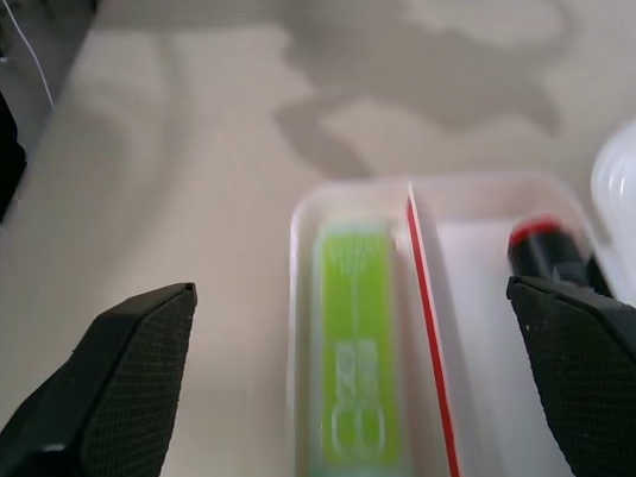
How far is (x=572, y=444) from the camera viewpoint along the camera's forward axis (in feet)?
0.251

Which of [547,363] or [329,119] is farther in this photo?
[329,119]

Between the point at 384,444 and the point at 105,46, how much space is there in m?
0.288

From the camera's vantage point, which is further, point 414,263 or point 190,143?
point 190,143

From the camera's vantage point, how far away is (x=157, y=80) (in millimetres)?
264

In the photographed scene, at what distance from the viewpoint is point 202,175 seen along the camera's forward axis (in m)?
0.214

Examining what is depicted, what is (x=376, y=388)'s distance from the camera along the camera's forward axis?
0.128m

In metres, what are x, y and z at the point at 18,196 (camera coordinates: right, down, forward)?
(-0.144, -0.020, 0.222)

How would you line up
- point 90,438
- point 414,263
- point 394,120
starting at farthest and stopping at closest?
1. point 394,120
2. point 414,263
3. point 90,438

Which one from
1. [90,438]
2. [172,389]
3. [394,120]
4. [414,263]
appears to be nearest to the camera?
[90,438]

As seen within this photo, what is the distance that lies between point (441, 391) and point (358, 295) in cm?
3.8

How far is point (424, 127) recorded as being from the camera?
0.219 metres

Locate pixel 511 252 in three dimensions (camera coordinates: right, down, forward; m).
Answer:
(0.065, 0.005, 0.155)

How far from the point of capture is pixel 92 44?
296mm

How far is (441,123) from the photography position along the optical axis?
0.220m

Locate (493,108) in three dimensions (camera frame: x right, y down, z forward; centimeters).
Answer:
(8.4, -6.2, 22.3)

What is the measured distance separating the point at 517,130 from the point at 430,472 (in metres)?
0.154

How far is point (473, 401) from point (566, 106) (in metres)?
0.155

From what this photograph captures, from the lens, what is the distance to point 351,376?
131 mm

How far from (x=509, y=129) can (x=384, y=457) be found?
15.8 centimetres

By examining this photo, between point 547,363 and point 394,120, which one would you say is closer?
point 547,363

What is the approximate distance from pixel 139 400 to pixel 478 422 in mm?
100

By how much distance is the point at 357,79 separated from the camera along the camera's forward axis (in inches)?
9.80
